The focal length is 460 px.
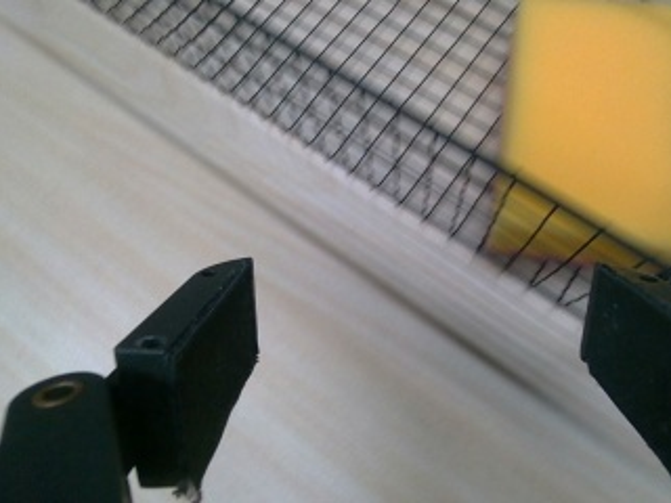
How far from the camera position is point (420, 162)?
20.4cm

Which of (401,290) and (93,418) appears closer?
(93,418)

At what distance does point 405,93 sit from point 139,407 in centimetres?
18.7

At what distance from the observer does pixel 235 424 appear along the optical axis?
184mm

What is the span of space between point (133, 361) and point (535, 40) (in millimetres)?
188

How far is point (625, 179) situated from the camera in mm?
157

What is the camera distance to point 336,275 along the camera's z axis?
195mm

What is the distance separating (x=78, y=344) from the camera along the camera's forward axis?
0.203 meters

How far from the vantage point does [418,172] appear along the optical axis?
202mm

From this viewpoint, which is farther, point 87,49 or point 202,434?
point 87,49

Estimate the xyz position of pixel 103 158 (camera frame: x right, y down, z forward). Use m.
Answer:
(-0.111, -0.045, 0.229)

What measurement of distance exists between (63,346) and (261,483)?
4.05 inches

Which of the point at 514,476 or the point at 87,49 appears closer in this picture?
the point at 514,476

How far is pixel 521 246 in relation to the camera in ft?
0.583

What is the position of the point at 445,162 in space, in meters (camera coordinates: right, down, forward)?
(0.050, -0.040, 0.202)

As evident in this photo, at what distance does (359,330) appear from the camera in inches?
7.37

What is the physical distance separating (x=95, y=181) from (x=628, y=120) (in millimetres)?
234

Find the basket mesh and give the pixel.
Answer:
[351,95]

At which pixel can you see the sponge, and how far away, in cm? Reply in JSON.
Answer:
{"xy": [602, 126], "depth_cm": 16.4}
